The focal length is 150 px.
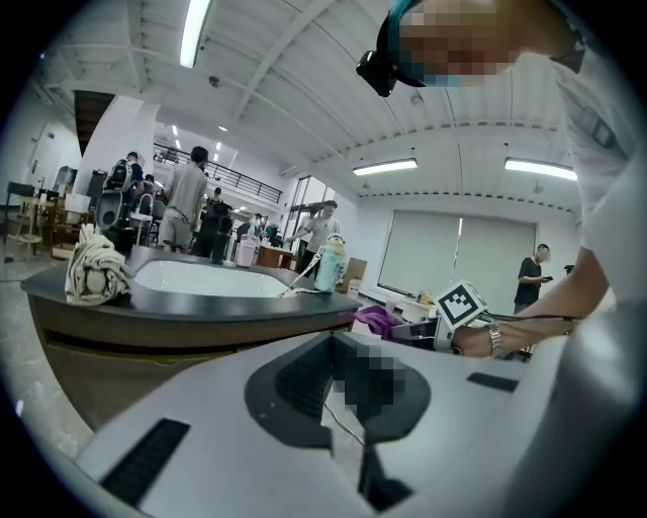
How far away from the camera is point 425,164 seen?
7.264 ft

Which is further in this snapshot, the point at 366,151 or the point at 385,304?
the point at 385,304

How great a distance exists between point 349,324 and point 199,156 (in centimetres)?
231.8

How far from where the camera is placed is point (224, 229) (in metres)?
0.512

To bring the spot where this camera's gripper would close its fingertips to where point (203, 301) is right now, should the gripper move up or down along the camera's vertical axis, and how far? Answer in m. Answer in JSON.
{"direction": "down", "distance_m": 0.026}

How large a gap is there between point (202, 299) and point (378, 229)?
4.313 m

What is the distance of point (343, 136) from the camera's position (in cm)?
218.0

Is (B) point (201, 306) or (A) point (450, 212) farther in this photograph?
(A) point (450, 212)

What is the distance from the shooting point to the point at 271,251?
2716mm

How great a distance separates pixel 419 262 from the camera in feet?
11.055

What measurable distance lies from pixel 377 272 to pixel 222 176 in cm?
667.9

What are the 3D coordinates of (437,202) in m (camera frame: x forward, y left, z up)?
(3.059, -2.623, 1.315)

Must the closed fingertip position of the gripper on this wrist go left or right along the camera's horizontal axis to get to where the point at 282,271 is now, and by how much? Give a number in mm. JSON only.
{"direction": "left", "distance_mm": 238}

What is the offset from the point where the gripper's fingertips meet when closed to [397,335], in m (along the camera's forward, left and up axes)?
(0.169, -0.138, -0.106)

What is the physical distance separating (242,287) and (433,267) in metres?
3.806

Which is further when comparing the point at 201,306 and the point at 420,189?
the point at 420,189

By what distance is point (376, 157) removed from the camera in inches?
95.04

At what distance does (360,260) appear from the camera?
169.16 inches

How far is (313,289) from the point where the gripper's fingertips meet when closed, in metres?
0.444

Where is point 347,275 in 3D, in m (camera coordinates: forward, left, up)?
(4.463, -0.609, -0.518)

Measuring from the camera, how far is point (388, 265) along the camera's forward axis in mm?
3884

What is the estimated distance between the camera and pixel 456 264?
9.129ft

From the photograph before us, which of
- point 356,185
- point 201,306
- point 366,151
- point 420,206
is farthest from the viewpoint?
point 356,185

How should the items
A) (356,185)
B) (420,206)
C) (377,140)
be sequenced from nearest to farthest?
(377,140)
(420,206)
(356,185)

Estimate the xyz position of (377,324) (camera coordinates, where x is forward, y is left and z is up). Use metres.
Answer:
(0.307, -0.110, -0.143)

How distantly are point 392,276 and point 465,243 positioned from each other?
191.1 centimetres

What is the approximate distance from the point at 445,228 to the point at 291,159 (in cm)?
377.7
